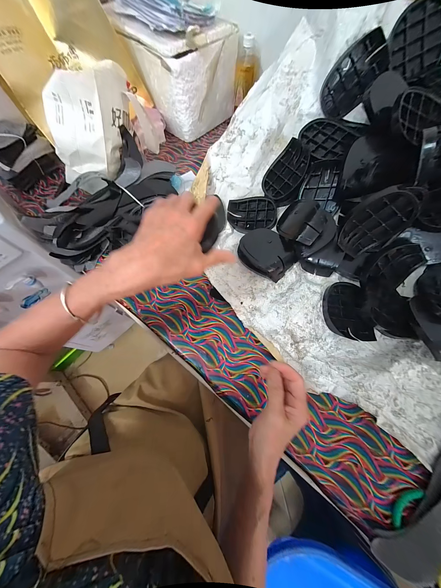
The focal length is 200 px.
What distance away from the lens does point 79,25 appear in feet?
1.627

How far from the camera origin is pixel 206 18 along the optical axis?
0.501 m

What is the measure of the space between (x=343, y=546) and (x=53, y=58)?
4.808ft

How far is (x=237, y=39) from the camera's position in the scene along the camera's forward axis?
56.1 centimetres

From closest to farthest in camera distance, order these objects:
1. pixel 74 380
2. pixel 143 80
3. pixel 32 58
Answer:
1. pixel 32 58
2. pixel 143 80
3. pixel 74 380

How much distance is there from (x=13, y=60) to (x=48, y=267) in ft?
1.598

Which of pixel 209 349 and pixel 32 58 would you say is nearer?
pixel 209 349

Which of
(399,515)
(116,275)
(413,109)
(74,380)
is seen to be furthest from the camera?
(74,380)

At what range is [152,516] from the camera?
0.192 meters

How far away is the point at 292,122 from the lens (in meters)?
0.500

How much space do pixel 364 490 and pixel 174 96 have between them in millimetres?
988

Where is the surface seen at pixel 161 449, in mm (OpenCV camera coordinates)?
(-102, 266, 334)

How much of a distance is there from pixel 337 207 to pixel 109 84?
0.542 m

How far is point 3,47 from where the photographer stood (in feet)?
1.454

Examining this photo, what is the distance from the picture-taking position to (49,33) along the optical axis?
1.640 feet

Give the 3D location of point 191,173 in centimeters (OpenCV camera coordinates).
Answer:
(-8.9, -37.3, 60.2)

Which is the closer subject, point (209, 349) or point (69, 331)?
point (69, 331)

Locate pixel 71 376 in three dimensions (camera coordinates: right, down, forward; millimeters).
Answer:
(-809, 449, 1058)

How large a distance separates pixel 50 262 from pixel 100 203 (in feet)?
0.883

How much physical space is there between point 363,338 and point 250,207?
1.274ft

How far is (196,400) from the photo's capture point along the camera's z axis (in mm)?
457

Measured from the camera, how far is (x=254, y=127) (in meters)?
0.498

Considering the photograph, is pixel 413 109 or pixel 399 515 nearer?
pixel 399 515
